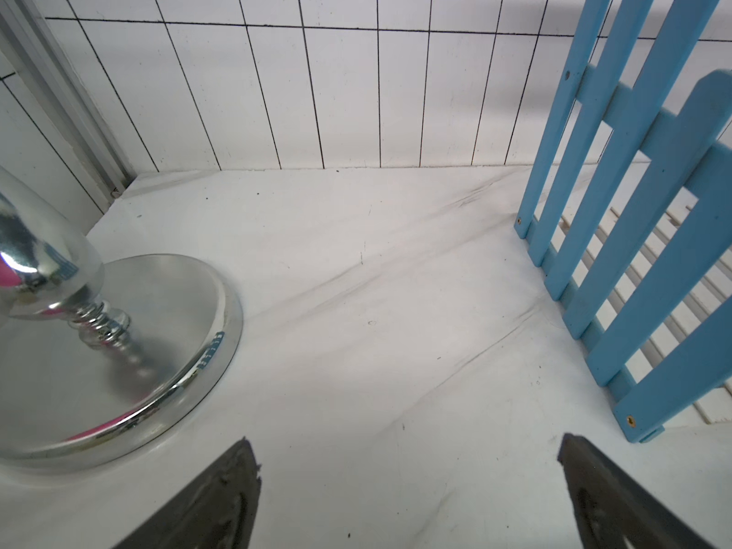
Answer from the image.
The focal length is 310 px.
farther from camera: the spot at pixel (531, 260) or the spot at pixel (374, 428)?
The spot at pixel (531, 260).
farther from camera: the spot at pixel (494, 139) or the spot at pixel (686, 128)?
The spot at pixel (494, 139).
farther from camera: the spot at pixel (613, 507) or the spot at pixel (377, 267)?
The spot at pixel (377, 267).
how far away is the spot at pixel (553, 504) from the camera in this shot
0.154 metres.
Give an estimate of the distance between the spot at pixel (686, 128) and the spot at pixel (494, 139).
0.273 metres.
